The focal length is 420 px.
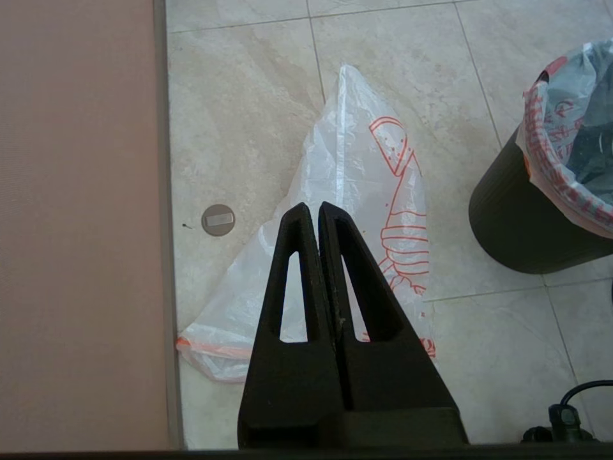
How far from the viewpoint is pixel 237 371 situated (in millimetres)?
576

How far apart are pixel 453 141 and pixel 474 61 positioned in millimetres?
208

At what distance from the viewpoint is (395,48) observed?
2.914 ft

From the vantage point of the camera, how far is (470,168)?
2.576 feet

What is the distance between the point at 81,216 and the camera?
0.388m

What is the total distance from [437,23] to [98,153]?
2.575 feet

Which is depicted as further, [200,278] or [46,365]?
[200,278]

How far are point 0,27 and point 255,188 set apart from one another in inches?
18.30

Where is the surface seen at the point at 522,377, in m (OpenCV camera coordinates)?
(0.328, 0.226, 0.657)

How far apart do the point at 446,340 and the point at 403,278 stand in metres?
0.168

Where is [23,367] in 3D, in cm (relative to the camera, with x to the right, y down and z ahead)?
(-20.5, 10.0, 28.7)

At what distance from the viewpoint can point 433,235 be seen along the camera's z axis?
72.8 cm

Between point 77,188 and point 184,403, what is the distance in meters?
0.388

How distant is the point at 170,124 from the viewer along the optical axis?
0.779 m

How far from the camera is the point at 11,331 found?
28.6 cm

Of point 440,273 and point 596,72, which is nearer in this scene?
point 596,72

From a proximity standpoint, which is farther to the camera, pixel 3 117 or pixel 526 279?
pixel 526 279

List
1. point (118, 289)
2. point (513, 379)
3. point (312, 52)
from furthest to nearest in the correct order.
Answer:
point (312, 52), point (513, 379), point (118, 289)

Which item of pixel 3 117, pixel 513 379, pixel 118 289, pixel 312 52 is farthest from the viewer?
pixel 312 52

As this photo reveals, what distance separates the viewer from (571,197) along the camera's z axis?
0.461 meters

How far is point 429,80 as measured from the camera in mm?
860

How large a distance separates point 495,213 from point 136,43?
1.961 feet

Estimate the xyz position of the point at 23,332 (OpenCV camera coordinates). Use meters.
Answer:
(-0.212, 0.077, 0.298)
